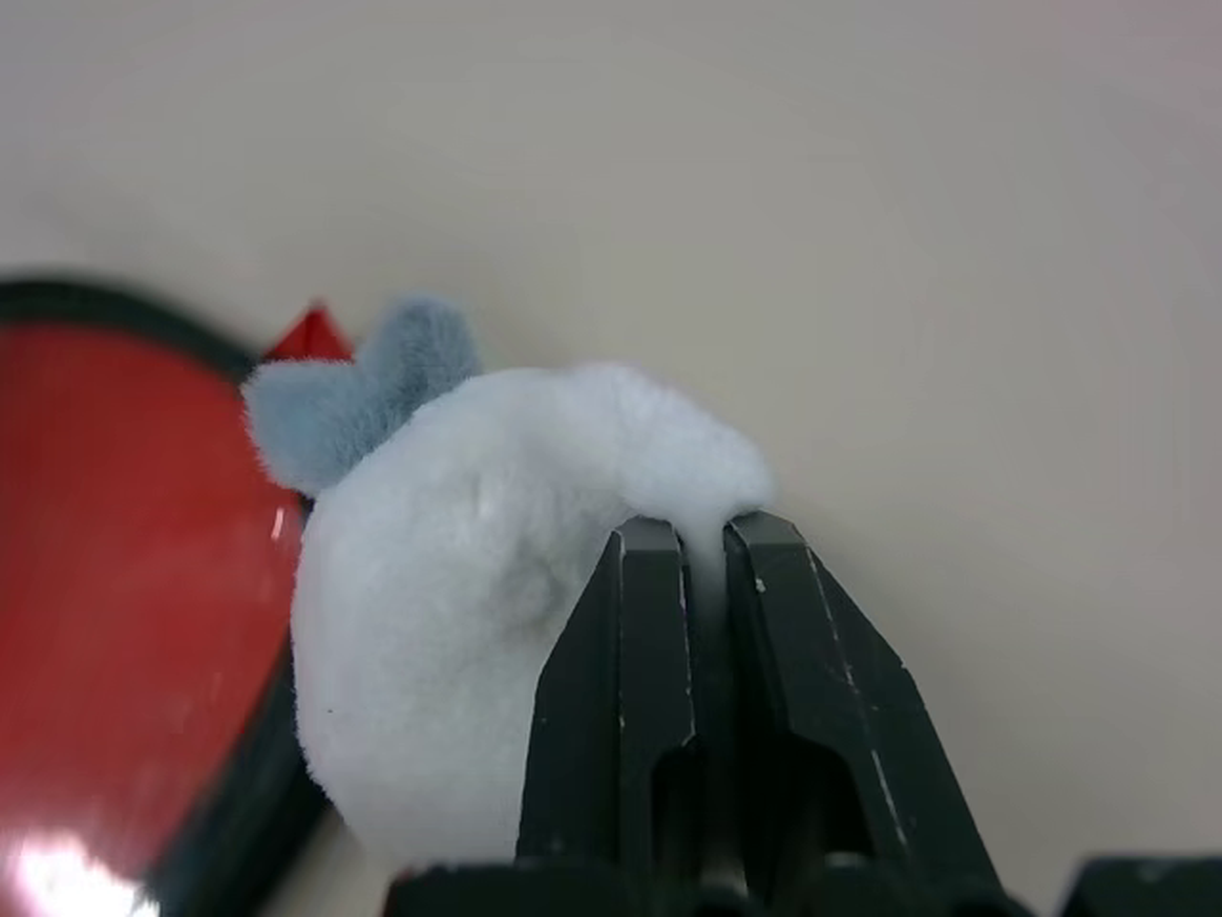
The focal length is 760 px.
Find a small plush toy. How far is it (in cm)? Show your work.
Position in the image: (461, 526)
Edge pixels: (298, 720), (590, 365)
Span in the image = √((590 − 298)² + (720 − 365)²) = 460 px
True span ≈ 6.2 cm
Depth = focal length × true span / span in the image = 760 × 6.2 / 460 = 10.2 cm
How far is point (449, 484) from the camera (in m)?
0.097
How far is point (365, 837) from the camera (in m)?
0.093
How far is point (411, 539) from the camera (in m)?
0.093
